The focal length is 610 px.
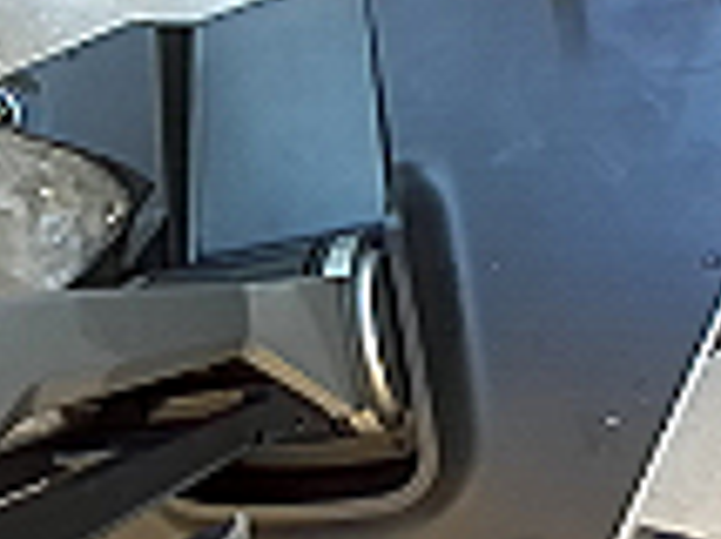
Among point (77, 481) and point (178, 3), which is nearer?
point (77, 481)

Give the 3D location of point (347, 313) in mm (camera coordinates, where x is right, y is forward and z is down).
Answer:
(-8, 338, 25)

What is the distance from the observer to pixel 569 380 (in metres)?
0.361

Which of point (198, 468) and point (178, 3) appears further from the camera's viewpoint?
point (178, 3)

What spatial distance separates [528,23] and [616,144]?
0.332 feet

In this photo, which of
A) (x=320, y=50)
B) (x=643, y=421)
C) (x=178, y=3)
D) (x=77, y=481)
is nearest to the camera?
(x=77, y=481)

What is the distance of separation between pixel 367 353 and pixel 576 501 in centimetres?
14.9

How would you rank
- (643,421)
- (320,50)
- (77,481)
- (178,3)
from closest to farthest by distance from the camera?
(77,481) < (643,421) < (320,50) < (178,3)

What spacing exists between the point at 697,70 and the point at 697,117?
0.029 metres

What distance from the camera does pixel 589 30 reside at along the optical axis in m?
0.387

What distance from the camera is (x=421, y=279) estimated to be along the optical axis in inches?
15.47

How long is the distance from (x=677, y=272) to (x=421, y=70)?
0.696 ft

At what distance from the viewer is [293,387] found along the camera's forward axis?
0.286 m

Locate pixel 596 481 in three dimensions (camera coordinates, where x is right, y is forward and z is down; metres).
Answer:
(0.135, 0.351, 0.122)

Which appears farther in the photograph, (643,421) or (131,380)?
(643,421)

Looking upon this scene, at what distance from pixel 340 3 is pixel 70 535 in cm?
43.4

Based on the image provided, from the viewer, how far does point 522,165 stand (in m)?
0.390

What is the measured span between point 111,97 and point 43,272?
24.1 centimetres

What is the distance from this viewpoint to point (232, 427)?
0.806 ft

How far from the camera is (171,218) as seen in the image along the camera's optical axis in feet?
1.620

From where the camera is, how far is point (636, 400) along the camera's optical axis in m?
0.351

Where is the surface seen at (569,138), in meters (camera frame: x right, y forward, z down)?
(0.132, 0.384, -0.083)

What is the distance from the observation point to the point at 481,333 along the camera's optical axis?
377 mm
